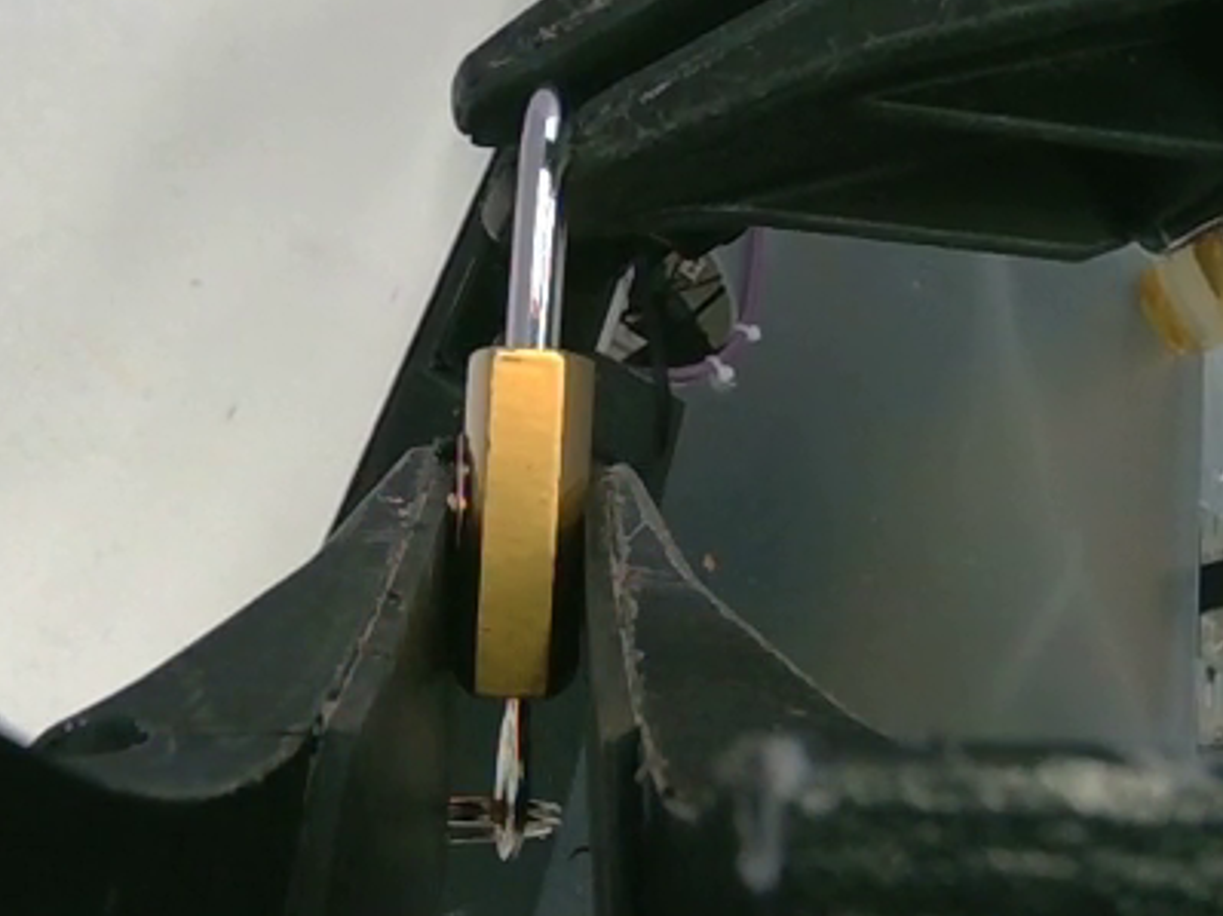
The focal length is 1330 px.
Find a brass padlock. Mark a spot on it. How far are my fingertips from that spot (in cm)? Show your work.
Where the fingertips would meet: pixel (523, 486), depth: about 14.9 cm
Brass padlock: pixel (525, 378), depth: about 12.0 cm
Ahead = object depth - fingertip depth = 12.0 - 14.9 = -2.9 cm
Right of the fingertips: about 0.1 cm
Down from the fingertips: about -1.3 cm
Straight-line distance = sqrt(ahead^2 + right^2 + down^2) = sqrt((-2.9)^2 + 0.1^2 + (-1.3)^2) = 3.2 cm
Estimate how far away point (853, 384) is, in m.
0.724
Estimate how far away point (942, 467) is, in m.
0.736
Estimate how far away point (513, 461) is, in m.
0.119
